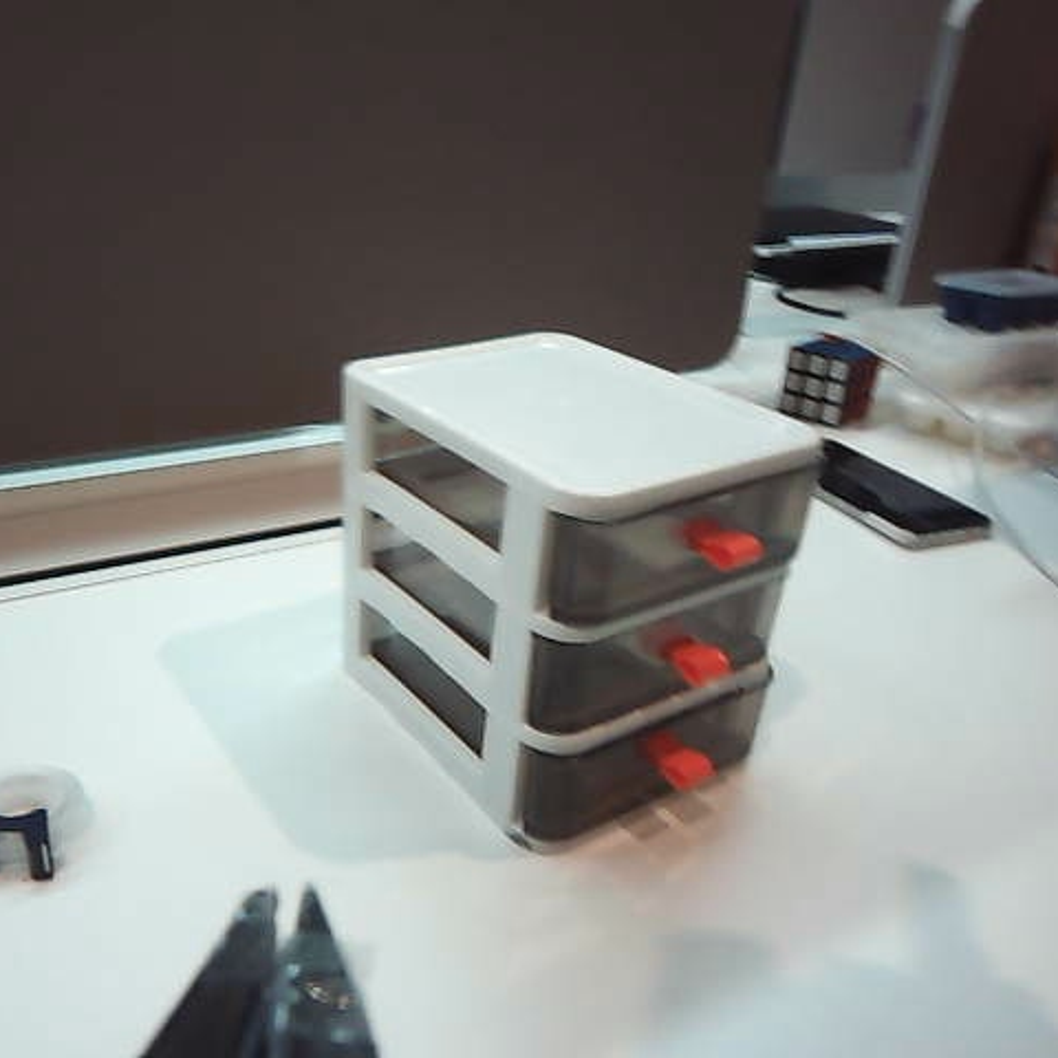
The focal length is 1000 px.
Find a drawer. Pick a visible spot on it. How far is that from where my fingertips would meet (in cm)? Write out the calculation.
Where the fingertips would meet: pixel (286, 932), depth ~ 9.5 cm
Drawer: pixel (576, 441), depth ~ 36.9 cm
Ahead = object depth - fingertip depth = 36.9 - 9.5 = 27.4 cm
Right of the fingertips ~ 8.0 cm
Down from the fingertips ~ -7.1 cm
Total distance = sqrt(ahead**2 + right**2 + down**2) = sqrt(27.4**2 + 8.0**2 + (-7.1)**2) = 29.4 cm
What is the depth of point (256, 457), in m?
0.742
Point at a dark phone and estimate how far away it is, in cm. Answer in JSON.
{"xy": [907, 492], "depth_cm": 70.4}
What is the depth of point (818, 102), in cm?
113.1
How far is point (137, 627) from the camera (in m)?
0.536
